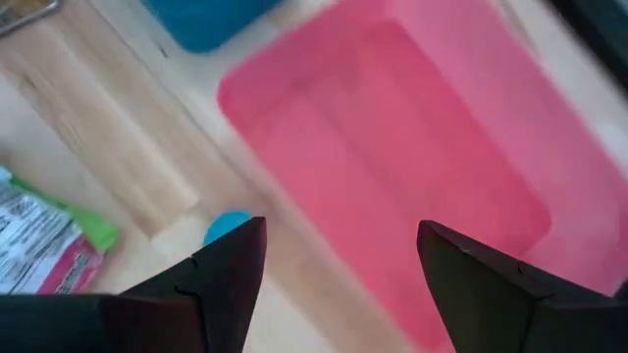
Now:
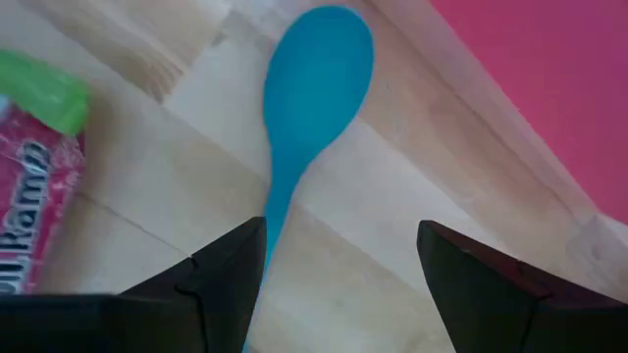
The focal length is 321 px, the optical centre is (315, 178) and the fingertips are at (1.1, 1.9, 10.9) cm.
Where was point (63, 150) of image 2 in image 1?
[94, 259]
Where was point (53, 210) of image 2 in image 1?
[80, 286]
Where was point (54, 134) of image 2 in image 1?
[93, 251]
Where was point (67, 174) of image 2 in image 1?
[92, 270]
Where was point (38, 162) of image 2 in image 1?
[81, 263]
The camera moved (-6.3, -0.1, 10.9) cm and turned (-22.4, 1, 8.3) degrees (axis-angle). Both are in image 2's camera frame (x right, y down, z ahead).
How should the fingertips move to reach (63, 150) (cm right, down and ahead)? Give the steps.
Match in image 1: (94, 259)
Lens distortion: small, but the point shifts too little to triangulate reliably
Depth by eye ≈ 9.6 cm
Right of the camera = (x - centre x) * depth / focal length = (63 - 315) * 9.6 / 321 = -7.5 cm
Down from the camera = (y - centre y) * depth / focal length = (150 - 178) * 9.6 / 321 = -0.8 cm
Offset = (right, down, depth) - fingertips = (-7.5, -0.8, 9.6) - (1.1, 1.9, 10.9) = (-8.6, -2.7, -1.3) cm
Is that point where the fingertips would close? no
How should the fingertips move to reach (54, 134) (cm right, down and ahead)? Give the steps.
Match in image 1: (93, 251)
Lens distortion: small
Corrected for the turn = (93, 251) rotated by (22.4, -1, -8.3) degrees = (95, 156)
Shift in x = 95 - 54 = 41 px
Pixels from centre = 95 - 315 = -220 px
Depth = (focal length * move right - pixels from centre * move ahead) / shift = (321 * (-6.3) - (-220) * 10.9) / 41 = (-2022.3 - (-2398)) / 41 = 375.7 / 41 = 9.2 cm
Right of the camera = (x - centre x) * depth / focal length = (54 - 315) * 9.2 / 321 = -7.5 cm
Down from the camera = (y - centre y) * depth / focal length = (134 - 178) * 9.2 / 321 = -1.3 cm
Offset = (right, down, depth) - fingertips = (-7.5, -1.3, 9.2) - (1.1, 1.9, 10.9) = (-8.6, -3.2, -1.7) cm
Is that point where the fingertips would close? no
